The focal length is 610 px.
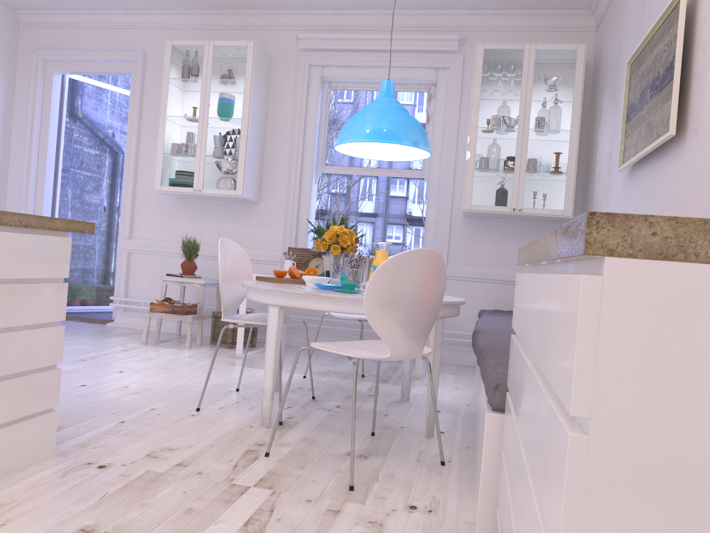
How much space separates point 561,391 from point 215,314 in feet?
15.1

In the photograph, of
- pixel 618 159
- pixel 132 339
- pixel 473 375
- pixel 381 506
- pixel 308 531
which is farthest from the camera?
pixel 132 339

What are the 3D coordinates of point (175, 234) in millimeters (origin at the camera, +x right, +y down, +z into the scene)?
(-1648, -297, 5655)

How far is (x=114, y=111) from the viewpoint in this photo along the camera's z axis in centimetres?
662

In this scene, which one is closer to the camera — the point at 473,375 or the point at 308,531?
the point at 308,531

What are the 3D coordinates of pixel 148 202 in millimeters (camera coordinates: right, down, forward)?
(-1915, -595, 5709)

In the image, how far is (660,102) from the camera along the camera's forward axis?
2.72m

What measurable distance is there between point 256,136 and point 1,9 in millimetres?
2816

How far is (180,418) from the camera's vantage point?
2803mm

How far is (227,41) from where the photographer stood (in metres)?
5.15

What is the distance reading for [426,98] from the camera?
5.37m

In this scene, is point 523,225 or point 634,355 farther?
point 523,225

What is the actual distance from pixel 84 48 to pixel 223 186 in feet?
7.06

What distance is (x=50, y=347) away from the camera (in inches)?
85.4

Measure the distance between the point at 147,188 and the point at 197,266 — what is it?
88 centimetres

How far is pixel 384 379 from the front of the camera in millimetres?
4156

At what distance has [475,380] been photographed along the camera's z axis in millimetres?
3956

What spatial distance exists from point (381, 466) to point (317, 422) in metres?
0.61

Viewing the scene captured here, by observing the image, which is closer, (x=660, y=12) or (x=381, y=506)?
(x=381, y=506)

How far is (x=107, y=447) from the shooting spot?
232 centimetres

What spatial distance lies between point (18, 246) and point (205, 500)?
1.01 m

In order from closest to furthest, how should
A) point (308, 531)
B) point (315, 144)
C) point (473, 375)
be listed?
point (308, 531), point (473, 375), point (315, 144)

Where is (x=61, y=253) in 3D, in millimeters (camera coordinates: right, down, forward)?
(-1044, -46, 2187)
